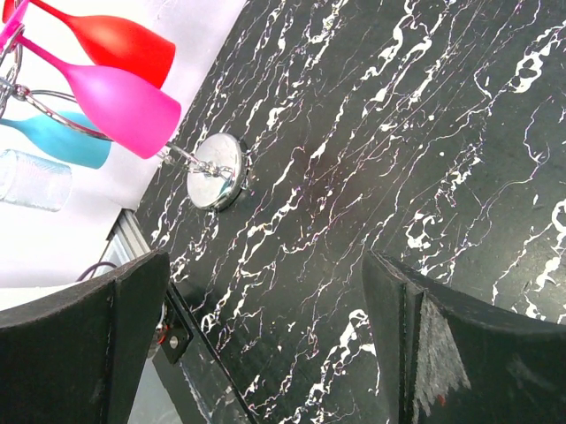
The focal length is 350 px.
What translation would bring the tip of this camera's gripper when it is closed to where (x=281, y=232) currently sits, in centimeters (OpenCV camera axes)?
(0.5, 0.9, 35.7)

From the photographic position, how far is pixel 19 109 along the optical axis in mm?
500

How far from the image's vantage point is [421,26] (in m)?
0.436

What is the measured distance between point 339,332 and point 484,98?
30.7 centimetres

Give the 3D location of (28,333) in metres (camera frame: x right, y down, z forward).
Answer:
(-0.047, 0.022, 0.063)

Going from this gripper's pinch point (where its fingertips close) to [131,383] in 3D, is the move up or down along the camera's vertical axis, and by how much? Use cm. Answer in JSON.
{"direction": "down", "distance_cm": 3.6}

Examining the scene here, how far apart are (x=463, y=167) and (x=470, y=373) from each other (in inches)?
13.61

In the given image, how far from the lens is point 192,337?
1.905 feet

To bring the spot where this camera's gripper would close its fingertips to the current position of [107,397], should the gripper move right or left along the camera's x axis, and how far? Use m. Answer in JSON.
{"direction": "left", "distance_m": 0.039}

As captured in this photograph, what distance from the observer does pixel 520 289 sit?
31.2 cm

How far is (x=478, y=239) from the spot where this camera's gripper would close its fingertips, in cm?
27.9

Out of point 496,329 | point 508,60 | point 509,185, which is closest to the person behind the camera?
point 496,329

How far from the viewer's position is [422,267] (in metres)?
0.371

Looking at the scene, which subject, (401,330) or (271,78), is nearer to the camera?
(401,330)

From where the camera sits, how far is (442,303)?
0.085 meters

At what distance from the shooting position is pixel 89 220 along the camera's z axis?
2.615ft

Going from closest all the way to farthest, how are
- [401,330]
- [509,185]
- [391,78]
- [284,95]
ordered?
1. [401,330]
2. [509,185]
3. [391,78]
4. [284,95]

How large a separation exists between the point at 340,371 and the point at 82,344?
0.373 m

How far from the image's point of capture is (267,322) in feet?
1.593

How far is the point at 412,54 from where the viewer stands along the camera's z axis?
0.436 m

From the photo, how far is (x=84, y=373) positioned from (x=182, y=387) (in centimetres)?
55.6

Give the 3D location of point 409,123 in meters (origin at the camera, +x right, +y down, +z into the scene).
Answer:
(0.151, -0.111, 0.418)

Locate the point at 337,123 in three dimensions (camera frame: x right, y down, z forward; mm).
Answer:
(75, -129, 487)

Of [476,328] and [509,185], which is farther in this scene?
[509,185]

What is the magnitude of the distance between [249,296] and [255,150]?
238 millimetres

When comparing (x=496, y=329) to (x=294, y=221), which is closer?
(x=496, y=329)

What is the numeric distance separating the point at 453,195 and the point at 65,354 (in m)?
0.374
